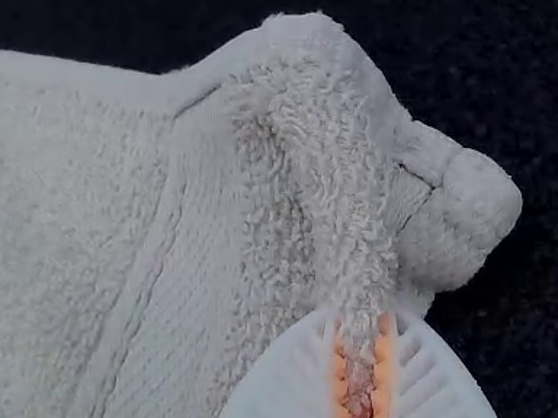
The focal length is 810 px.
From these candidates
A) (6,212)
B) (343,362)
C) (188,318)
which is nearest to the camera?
(343,362)

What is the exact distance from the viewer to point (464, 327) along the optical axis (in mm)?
118

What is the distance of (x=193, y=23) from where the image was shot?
0.172 m

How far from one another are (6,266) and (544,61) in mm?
114

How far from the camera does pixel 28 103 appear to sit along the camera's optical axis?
17.9 centimetres

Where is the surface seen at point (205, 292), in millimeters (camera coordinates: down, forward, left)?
(14, 137, 13)

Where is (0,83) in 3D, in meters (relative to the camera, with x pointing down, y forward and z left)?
(-0.031, 0.188, 0.071)

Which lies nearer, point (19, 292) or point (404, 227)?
point (404, 227)

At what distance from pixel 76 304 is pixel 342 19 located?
0.077m

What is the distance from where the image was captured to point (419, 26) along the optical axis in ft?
0.494

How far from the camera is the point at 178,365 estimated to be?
0.437 ft

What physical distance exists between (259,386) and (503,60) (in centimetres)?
7.3

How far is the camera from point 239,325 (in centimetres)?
13.2

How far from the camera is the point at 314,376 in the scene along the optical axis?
114mm

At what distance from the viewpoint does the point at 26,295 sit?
0.152 meters

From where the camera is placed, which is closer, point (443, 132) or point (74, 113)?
point (443, 132)

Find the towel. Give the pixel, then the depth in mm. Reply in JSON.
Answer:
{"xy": [63, 187], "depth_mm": 162}

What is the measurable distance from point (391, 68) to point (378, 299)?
50mm
